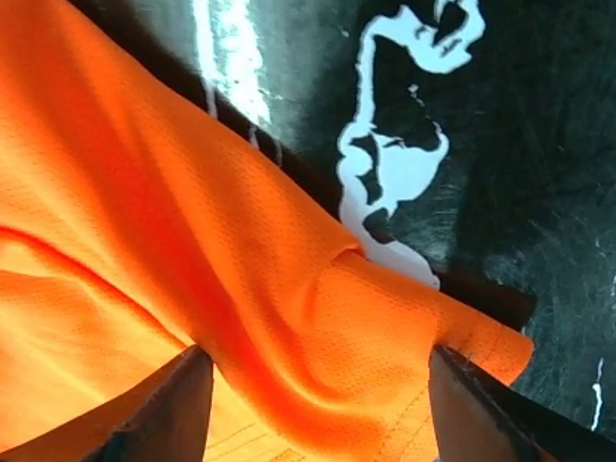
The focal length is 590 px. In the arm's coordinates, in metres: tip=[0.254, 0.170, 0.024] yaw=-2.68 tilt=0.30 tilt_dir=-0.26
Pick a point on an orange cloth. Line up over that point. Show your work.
Orange cloth: pixel (58, 227)
Where the gripper would land: (321, 350)
Gap right in the picture ≈ -0.064 m
Gap up in the picture ≈ 0.032 m
Picture right, in the arm's axes = (cos(yaw), sin(yaw)) = (cos(-2.68), sin(-2.68)) = (-0.895, -0.445)
Picture up, in the arm's axes = (-sin(yaw), cos(yaw)) = (0.445, -0.895)
Move = gap right × picture right + gap up × picture up = -0.064 × (-0.895, -0.445) + 0.032 × (0.445, -0.895) = (0.072, 0.000) m
Goal = tip + move = (0.254, 0.170) + (0.072, 0.000) = (0.326, 0.170) m
Distance to move = √(0.072² + 0.000²) = 0.072 m
Lined up before the move (within 0.02 m)? 0.072 ≥ 0.02, so no
